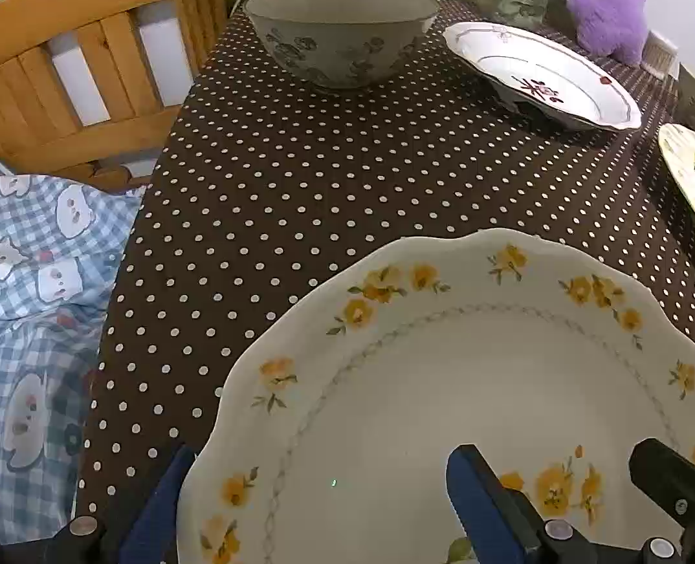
(1) The spot at pixel (606, 85) nearer to the lens than the spot at pixel (302, 285)? Answer yes or no.
Solution: no
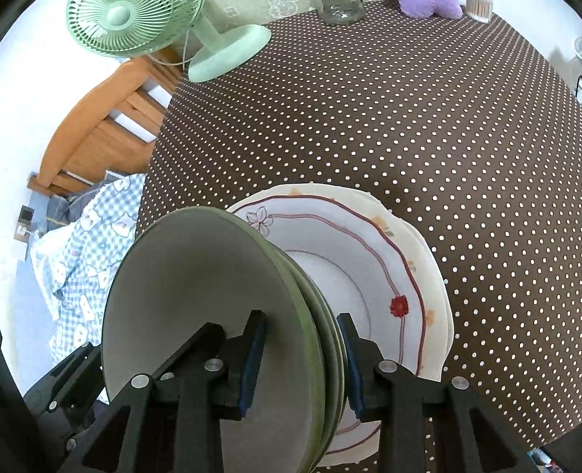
(2) The spot at pixel (275, 163) nearer to the lens than the spot at pixel (161, 131)? Answer yes or no.
Solution: yes
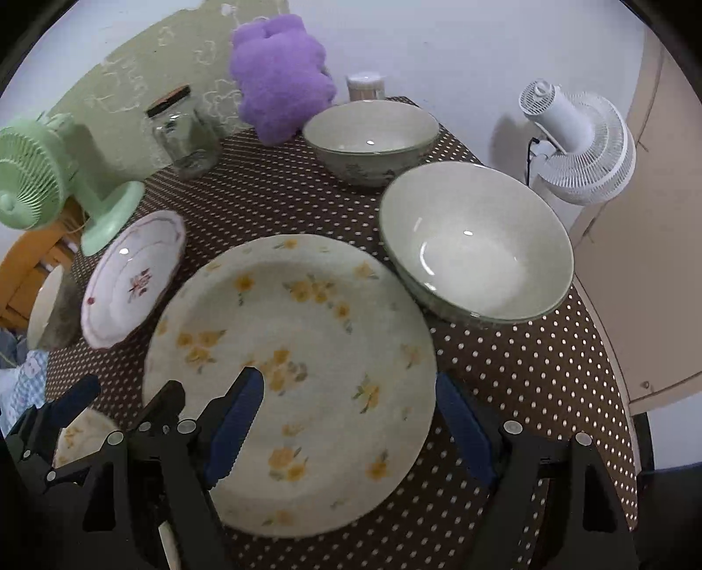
(3) The spot at pixel (286, 143) nearer to the lens than the spot at pixel (224, 383)? Answer yes or no.
Solution: no
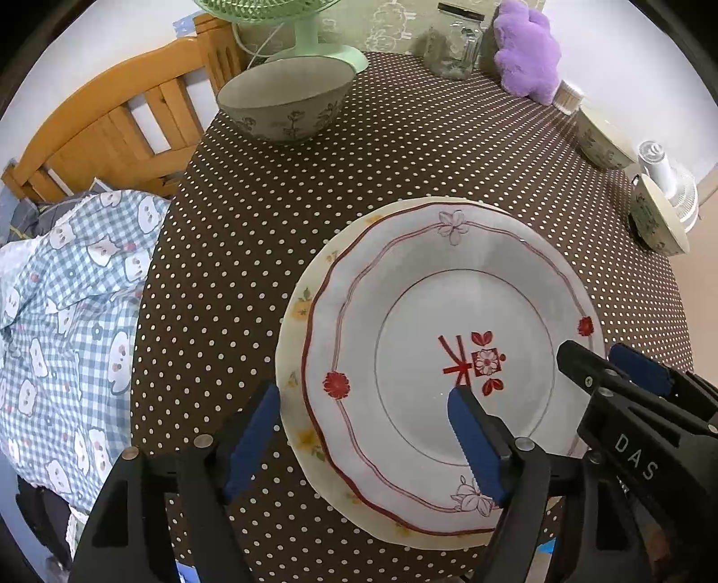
(4) The spot at pixel (177, 466) nearer to the lens than the spot at pixel (538, 244)? Answer yes or no.
Solution: yes
